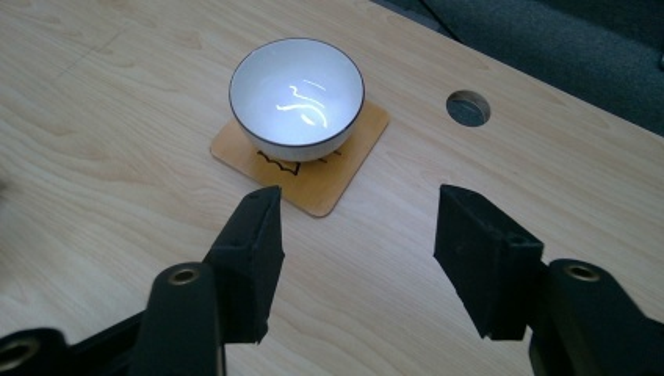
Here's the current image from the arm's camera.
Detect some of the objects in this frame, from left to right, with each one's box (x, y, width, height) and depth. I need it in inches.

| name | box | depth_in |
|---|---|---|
| wooden coaster | [211, 100, 179, 116] | 12.9 |
| white bowl | [229, 39, 136, 122] | 11.5 |

